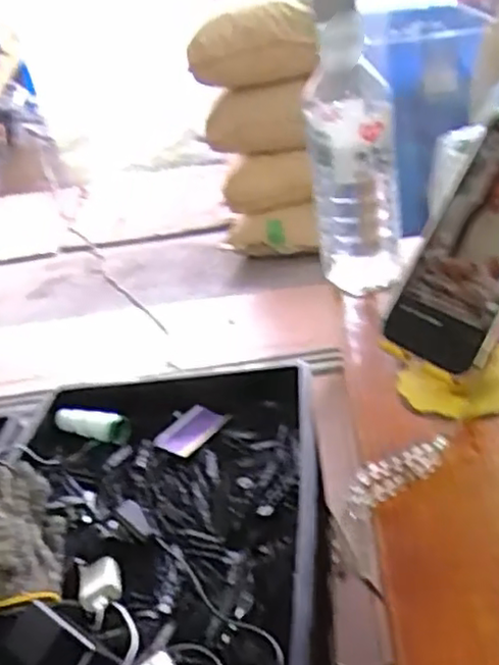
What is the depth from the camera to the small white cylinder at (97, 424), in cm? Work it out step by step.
Opposite edges: (54, 420), (131, 430)
Physical size across the view ≈ 11.4 cm
Size in pixels = √((131 − 54)² + (430 − 420)²) = 78 px
Focal length ≈ 670 px
Distance = focal length × physical size ÷ size in pixels = 670 × 11.4 ÷ 78 = 97.9 cm
